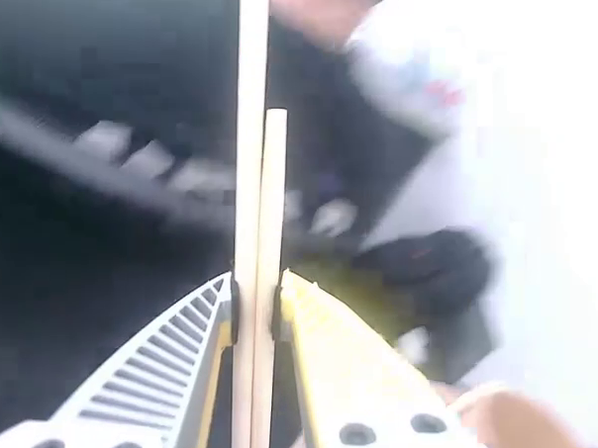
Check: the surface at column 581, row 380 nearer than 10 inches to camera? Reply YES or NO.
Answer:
NO
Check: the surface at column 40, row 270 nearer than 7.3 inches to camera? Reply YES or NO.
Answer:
NO
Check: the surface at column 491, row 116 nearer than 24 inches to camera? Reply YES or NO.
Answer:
NO
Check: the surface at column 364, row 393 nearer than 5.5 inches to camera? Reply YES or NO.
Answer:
YES
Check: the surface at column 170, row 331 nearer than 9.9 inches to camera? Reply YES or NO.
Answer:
YES
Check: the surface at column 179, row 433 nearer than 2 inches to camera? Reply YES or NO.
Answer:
NO
